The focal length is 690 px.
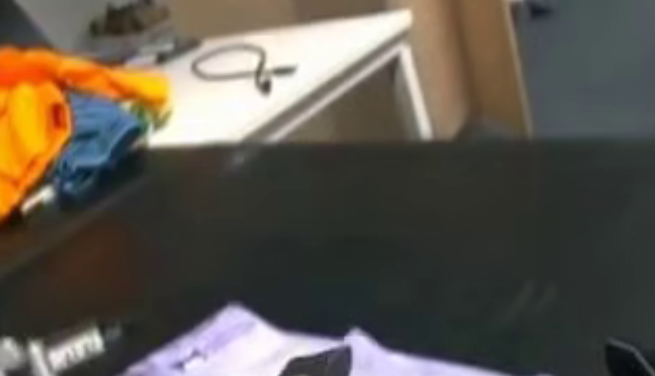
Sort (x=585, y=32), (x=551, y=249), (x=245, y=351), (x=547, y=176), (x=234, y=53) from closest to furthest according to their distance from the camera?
(x=245, y=351), (x=551, y=249), (x=547, y=176), (x=234, y=53), (x=585, y=32)

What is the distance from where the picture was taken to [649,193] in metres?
0.506

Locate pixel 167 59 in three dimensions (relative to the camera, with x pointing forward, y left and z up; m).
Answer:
(1.622, 0.346, 0.286)

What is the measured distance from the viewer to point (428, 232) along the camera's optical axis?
570 mm

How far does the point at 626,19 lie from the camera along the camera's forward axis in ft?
11.257

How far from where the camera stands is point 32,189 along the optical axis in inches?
38.26

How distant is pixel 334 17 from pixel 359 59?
3.831ft

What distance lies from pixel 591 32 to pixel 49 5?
2.942 metres

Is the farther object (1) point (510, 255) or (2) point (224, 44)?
(2) point (224, 44)

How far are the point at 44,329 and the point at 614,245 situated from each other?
495 millimetres

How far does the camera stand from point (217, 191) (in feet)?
2.650

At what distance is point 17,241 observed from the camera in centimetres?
88.6

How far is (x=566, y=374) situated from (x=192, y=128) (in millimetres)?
802

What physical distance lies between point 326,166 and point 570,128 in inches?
78.53

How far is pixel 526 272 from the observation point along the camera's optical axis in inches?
18.70

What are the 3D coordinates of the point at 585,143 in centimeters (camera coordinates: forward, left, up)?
(61.1, -24.0, 4.2)

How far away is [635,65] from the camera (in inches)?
112.45

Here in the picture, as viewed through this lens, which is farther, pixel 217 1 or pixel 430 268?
pixel 217 1

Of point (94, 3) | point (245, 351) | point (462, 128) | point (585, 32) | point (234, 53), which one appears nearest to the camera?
point (245, 351)

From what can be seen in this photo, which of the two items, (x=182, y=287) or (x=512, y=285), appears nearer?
(x=512, y=285)

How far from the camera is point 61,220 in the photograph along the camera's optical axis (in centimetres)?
89.4

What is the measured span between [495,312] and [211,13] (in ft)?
7.869

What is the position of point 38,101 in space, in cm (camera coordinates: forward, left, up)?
(101.1, 38.3, 11.7)
